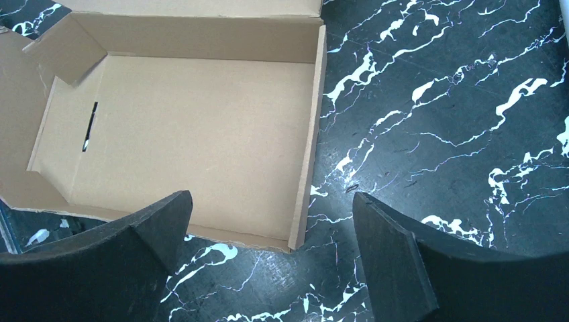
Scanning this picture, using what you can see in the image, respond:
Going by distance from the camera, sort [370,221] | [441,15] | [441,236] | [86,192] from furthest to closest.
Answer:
[86,192], [441,15], [370,221], [441,236]

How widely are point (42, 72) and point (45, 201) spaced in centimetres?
16.1

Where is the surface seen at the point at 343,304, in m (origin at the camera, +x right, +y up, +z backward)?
(0.052, -0.123, -0.254)

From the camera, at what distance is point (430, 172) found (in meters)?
0.261

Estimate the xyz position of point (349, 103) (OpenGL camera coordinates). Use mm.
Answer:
(63, 59, -285)

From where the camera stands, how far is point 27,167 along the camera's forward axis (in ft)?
1.077

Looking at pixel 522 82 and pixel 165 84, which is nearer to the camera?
pixel 522 82

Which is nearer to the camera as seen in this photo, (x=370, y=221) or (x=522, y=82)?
(x=370, y=221)

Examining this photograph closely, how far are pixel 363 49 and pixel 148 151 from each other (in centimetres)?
24.8

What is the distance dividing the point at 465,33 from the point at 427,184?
15.2 cm

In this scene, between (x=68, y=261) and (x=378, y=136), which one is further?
(x=378, y=136)

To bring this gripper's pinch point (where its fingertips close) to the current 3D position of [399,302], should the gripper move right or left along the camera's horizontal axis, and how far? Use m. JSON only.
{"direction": "right", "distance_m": 0.044}

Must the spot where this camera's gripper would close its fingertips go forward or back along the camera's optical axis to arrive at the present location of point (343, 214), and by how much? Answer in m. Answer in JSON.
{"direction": "forward", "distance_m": 0.118}

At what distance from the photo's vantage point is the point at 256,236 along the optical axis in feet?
0.879

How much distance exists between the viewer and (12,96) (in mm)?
315

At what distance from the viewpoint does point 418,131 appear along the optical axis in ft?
0.883

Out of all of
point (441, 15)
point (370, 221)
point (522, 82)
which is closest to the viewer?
point (370, 221)

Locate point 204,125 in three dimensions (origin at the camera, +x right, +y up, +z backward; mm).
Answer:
(-84, 40, -304)

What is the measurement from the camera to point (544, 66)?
0.261 metres

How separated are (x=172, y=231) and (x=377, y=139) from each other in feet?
0.682

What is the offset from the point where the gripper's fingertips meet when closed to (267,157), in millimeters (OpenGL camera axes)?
(-10, 23, -137)

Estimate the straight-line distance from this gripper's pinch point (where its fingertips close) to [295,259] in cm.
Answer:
13.8

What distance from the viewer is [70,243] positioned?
8.0cm

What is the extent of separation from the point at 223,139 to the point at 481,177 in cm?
24.3

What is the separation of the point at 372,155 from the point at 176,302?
233 mm

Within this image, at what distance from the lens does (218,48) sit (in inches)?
11.78

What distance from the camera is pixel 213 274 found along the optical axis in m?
0.277
